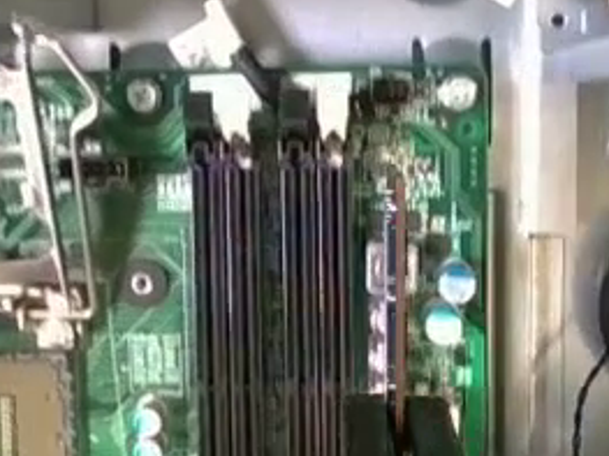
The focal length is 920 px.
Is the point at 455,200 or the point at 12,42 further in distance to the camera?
the point at 455,200

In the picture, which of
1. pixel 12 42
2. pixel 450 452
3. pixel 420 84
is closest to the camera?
pixel 450 452

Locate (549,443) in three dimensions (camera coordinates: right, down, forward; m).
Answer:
(0.061, 0.053, 0.228)

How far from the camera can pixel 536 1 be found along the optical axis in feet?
0.680

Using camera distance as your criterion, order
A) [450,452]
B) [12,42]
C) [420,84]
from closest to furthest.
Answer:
[450,452], [12,42], [420,84]

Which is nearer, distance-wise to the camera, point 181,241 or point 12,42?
point 12,42

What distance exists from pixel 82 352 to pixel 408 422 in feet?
0.311

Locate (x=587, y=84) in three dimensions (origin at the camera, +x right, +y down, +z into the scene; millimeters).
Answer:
(68, -34, 215)

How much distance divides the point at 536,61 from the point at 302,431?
0.333 ft

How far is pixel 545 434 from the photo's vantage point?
0.748 feet

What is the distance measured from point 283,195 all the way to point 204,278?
26 mm

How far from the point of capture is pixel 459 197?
21.0 centimetres

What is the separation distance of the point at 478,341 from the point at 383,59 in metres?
0.070

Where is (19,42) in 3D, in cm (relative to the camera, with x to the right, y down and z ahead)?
(-5.7, -3.7, 18.4)

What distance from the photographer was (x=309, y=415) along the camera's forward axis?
21.2cm

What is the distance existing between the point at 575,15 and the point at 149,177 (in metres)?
0.105

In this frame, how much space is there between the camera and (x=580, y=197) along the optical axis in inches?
8.74

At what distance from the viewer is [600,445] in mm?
229

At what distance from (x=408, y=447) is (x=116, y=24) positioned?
124mm

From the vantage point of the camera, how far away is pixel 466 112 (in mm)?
208

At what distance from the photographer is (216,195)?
0.680ft

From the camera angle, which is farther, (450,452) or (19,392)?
(19,392)

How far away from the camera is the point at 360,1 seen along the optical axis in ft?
0.704
